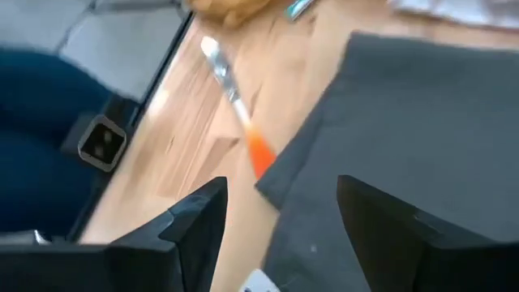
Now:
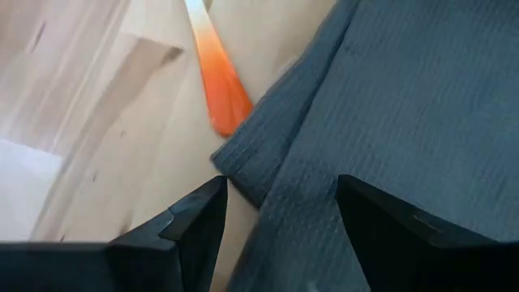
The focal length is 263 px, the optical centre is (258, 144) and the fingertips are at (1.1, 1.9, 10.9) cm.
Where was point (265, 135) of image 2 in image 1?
[282, 173]
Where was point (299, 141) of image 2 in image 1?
[302, 172]
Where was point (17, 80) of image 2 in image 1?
[160, 167]
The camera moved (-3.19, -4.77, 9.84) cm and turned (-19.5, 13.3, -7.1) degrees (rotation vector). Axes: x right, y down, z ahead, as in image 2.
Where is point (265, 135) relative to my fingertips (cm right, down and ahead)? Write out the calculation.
Same point in image 1: (282, 173)
Lens distortion: small
Corrected for the turn = (282, 173) rotated by (19.5, -13.3, 7.1) degrees = (222, 81)
Disparity in y = 81 - 135 = -54 px
Pixels from centre = 81 - 144 = -63 px
Depth = (focal length * move down - pixels from centre * move ahead) / disparity = (263 * (-4.77) - (-63) * 9.84) / (-54) = (-1254.51 - (-619.92)) / (-54) = -634.59 / (-54) = 11.8 cm
Right of the camera = (x - centre x) * depth / focal length = (265 - 258) * 11.8 / 263 = 0.3 cm
Down from the camera = (y - centre y) * depth / focal length = (135 - 144) * 11.8 / 263 = -0.4 cm
Offset = (right, down, depth) - fingertips = (0.3, -0.4, 11.8) - (1.1, 1.9, 10.9) = (-0.8, -2.3, 0.9) cm
Would closing now pinch that exact spot? no
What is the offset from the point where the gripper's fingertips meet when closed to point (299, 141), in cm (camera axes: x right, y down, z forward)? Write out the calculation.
Same point in image 1: (302, 172)
Lens distortion: small
Corrected for the turn = (302, 172) rotated by (19.5, -13.3, 7.1) degrees = (242, 83)
Disparity in y = 83 - 141 = -58 px
Pixels from centre = 83 - 144 = -61 px
Depth = (focal length * move down - pixels from centre * move ahead) / disparity = (263 * (-4.77) - (-61) * 9.84) / (-58) = (-1254.51 - (-600.24)) / (-58) = -654.27 / (-58) = 11.3 cm
Right of the camera = (x - centre x) * depth / focal length = (299 - 258) * 11.3 / 263 = 1.8 cm
Down from the camera = (y - centre y) * depth / focal length = (141 - 144) * 11.3 / 263 = -0.1 cm
Offset = (right, down, depth) - fingertips = (1.8, -0.1, 11.3) - (1.1, 1.9, 10.9) = (0.7, -2.0, 0.4) cm
Would closing now pinch that exact spot? maybe
